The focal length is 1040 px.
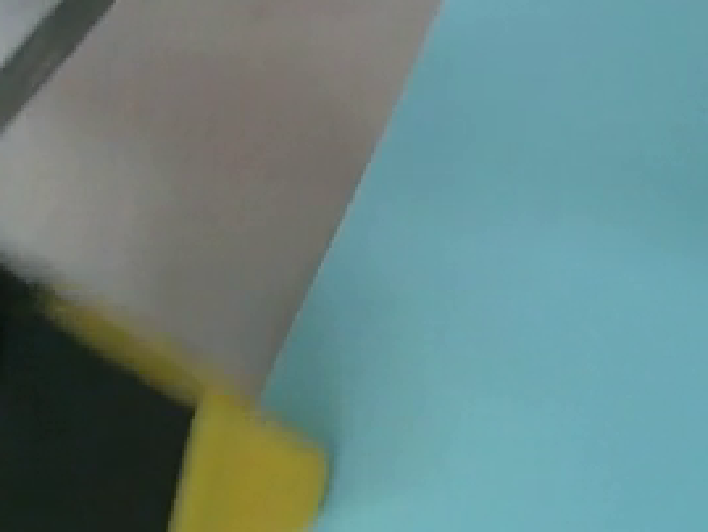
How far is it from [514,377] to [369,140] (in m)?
0.08

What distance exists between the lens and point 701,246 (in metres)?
0.19

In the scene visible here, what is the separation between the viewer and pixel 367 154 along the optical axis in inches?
9.82

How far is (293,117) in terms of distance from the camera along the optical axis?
0.27 metres

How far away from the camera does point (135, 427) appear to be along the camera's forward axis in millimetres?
179

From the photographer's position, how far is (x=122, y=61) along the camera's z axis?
30.9cm

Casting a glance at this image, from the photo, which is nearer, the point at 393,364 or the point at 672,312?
the point at 672,312

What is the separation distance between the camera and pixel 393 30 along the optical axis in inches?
9.82

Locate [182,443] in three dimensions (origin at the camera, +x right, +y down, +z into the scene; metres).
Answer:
(-0.028, 0.030, 0.181)

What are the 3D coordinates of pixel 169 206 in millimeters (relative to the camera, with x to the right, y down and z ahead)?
(-49, -16, 288)

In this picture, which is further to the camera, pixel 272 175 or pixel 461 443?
pixel 272 175

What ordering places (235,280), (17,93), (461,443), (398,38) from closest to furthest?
(17,93) → (461,443) → (398,38) → (235,280)

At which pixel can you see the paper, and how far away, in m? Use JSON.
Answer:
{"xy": [572, 464], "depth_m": 0.196}

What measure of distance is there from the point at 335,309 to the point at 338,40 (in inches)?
3.09

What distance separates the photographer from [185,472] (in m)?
0.18

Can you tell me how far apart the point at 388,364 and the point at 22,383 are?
0.228ft

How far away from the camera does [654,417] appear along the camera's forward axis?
18.9 centimetres

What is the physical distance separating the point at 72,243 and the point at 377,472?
13.9 centimetres
